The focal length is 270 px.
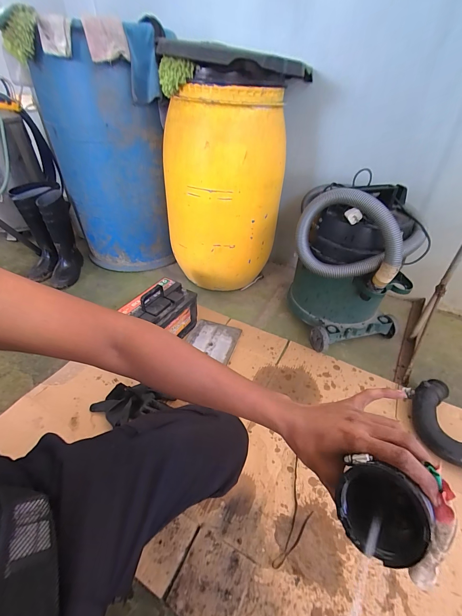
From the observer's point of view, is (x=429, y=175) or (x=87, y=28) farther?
(x=429, y=175)

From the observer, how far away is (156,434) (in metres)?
0.474

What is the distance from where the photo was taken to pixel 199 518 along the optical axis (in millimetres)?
638

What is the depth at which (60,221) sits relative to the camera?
1238mm

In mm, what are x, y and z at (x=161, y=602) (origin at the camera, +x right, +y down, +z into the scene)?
(-138, 585, 543)

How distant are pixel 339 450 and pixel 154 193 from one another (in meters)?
1.177

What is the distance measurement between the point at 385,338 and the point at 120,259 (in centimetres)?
125.9

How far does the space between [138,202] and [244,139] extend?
561 millimetres

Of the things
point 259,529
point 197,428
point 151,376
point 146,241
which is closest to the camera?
point 151,376

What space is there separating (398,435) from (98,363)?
366mm

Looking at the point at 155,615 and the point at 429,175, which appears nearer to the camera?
the point at 155,615

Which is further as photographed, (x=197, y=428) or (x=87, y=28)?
(x=87, y=28)

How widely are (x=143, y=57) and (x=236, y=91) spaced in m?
0.371

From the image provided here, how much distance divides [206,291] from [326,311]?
0.563 m

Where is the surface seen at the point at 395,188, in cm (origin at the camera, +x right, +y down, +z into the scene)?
(55.3, -40.2, 92.2)

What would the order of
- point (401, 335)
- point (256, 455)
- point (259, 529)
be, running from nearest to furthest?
point (259, 529) < point (256, 455) < point (401, 335)

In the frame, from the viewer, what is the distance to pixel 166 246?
4.357ft

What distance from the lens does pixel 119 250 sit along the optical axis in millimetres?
1314

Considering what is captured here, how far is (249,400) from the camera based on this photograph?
1.165 feet

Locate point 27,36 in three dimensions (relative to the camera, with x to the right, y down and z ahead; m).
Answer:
(-0.632, -0.842, 0.848)

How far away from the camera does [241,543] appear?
610 millimetres

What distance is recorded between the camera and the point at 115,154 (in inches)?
42.14

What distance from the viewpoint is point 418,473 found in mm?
265
